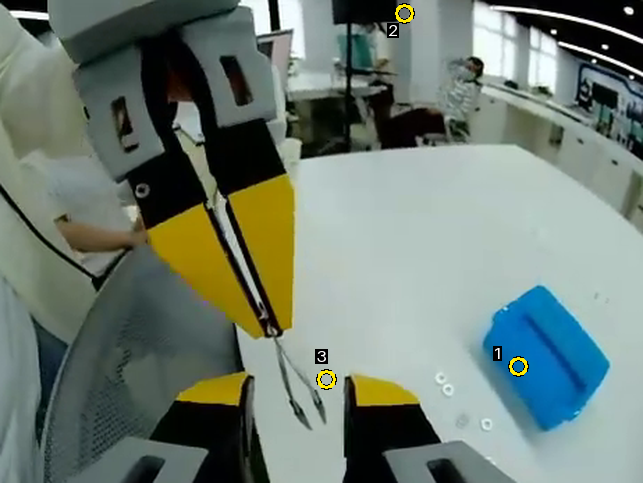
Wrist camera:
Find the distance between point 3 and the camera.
29.4 cm
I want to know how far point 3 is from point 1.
22.2 cm
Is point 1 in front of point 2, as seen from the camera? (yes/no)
Yes
